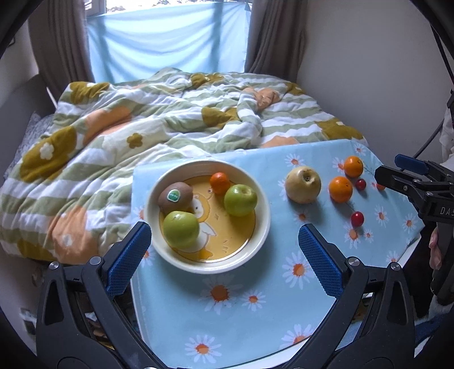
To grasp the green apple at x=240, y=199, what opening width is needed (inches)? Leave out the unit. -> 2.0
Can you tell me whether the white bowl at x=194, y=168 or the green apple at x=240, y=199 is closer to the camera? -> green apple
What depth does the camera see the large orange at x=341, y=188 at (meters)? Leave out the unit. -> 0.299
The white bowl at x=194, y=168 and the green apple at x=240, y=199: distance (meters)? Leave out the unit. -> 0.112
